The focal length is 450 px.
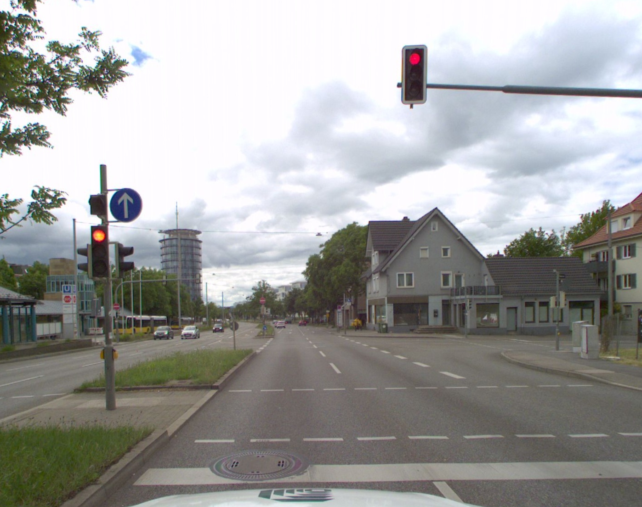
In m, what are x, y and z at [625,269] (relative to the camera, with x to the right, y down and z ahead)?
(29.25, 1.87, 45.75)

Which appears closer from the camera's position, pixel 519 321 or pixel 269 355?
pixel 269 355

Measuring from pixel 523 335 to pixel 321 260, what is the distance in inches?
1131

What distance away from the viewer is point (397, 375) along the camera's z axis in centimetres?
1187

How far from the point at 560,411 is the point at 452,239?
39207 millimetres

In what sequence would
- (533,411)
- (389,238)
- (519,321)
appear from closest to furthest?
(533,411)
(519,321)
(389,238)

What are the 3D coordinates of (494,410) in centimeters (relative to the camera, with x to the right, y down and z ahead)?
(286, 260, 734)

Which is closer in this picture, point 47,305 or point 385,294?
point 385,294

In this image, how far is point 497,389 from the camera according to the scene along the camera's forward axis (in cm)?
961

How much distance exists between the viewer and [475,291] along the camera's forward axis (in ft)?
132

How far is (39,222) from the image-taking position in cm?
372

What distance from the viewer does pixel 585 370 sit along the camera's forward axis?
1193cm

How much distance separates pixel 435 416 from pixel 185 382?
18.6 feet

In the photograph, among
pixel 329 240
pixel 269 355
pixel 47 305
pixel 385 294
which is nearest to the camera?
pixel 269 355

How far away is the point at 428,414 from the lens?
7.08 meters

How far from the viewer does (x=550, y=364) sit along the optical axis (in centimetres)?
1350

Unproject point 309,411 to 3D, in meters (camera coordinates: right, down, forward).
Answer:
(-0.20, 2.61, 7.15)

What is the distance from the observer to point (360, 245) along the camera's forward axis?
60.2 m

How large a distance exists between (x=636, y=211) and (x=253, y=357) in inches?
1715

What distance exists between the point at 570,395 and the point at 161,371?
9060mm

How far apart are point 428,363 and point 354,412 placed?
345 inches

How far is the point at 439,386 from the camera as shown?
33.0ft

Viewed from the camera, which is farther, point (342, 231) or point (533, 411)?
point (342, 231)
